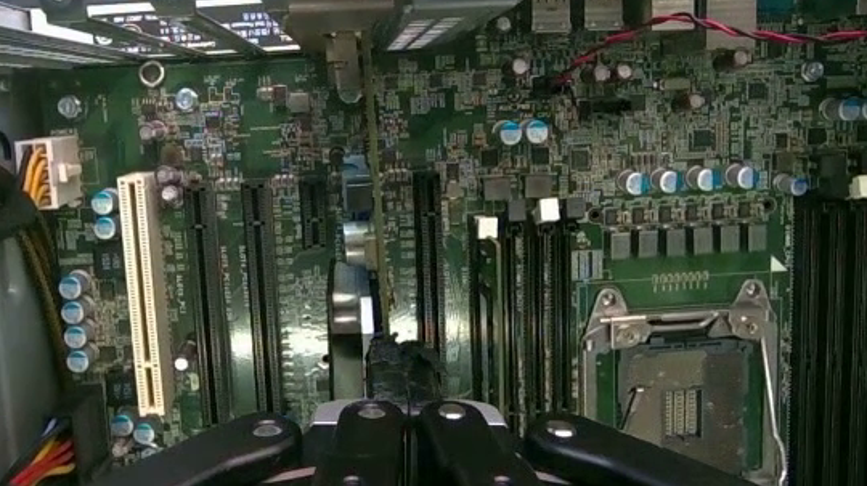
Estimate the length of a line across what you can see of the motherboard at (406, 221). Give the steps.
Physical size ≈ 26.8 cm
Endpoints: (77, 207), (794, 239)
Apparent size = √((794 − 77)² + (239 − 207)²) = 718 px
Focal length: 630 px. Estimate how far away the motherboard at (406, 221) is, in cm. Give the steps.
Depth = focal length × physical size / apparent size = 630 × 26.8 / 718 = 23.5 cm
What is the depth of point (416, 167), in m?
0.230
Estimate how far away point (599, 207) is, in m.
0.234
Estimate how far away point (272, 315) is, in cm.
23.4
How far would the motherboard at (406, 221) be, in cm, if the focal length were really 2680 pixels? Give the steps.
Depth = focal length × physical size / apparent size = 2680 × 26.8 / 718 = 100.0 cm
